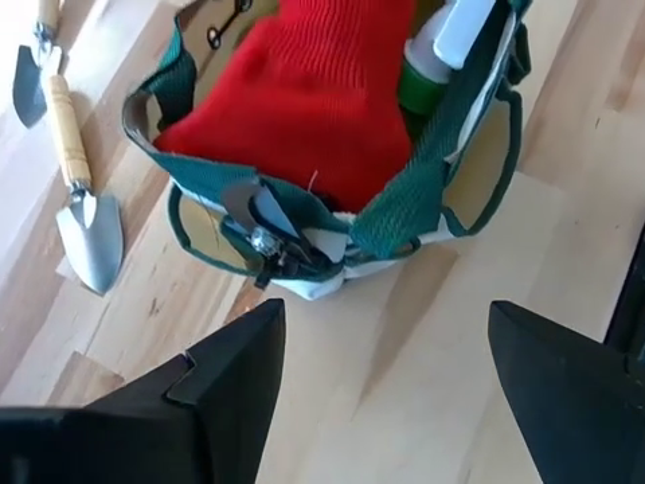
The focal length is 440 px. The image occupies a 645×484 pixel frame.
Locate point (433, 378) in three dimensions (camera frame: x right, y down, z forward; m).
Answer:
(0.072, 0.088, 0.276)

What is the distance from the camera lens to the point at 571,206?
28.8 centimetres

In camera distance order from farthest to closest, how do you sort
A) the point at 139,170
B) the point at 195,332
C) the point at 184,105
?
the point at 139,170, the point at 195,332, the point at 184,105

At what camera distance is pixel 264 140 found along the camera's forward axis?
0.537 ft

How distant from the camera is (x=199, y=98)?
0.19 m

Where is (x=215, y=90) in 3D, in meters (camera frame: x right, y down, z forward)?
(-0.042, -0.059, 0.173)

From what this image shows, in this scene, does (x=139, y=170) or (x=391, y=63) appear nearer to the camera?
(x=391, y=63)

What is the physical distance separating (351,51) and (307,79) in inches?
0.81

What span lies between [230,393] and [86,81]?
371 mm

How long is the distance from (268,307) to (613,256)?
27.3cm

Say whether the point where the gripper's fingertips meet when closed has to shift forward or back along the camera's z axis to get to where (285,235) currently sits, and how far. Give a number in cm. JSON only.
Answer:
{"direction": "forward", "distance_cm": 5.2}

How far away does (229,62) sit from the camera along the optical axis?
0.585 ft

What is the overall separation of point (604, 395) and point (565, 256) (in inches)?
9.91

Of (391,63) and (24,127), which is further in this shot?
(24,127)

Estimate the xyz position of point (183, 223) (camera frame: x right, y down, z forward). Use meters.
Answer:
(-0.067, -0.009, 0.213)

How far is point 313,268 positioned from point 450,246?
139mm

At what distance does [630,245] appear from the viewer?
27.8cm

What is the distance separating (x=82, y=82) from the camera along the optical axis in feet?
1.18

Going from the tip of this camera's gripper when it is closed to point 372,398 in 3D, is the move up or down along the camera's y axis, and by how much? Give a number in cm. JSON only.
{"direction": "down", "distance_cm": 8.1}

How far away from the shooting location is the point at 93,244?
32.2 cm

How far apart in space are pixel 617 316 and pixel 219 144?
266 millimetres

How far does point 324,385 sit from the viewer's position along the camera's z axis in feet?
0.93

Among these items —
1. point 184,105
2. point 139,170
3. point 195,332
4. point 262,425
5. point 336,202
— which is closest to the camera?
point 262,425

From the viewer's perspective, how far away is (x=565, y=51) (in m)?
0.31

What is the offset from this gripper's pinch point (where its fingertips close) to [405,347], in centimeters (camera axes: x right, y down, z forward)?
(3.9, 4.9, 17.4)

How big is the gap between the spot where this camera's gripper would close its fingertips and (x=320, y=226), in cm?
6.8

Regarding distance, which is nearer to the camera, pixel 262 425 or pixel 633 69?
pixel 262 425
